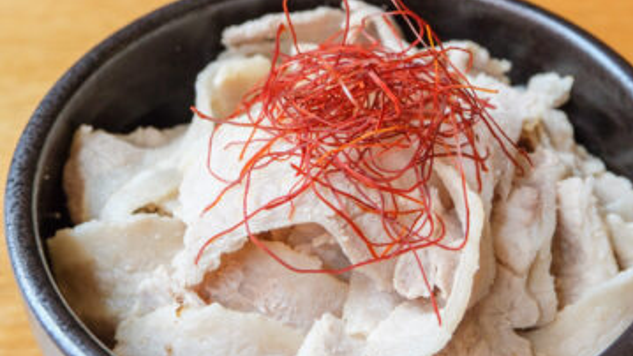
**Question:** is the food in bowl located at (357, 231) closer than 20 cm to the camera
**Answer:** No

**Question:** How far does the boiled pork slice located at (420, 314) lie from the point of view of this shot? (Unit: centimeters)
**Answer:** 33.4 cm

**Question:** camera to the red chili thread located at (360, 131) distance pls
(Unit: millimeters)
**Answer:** 358 mm

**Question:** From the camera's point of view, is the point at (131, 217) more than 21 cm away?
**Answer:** Yes

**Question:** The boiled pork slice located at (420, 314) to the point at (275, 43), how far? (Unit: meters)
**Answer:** 0.092 m

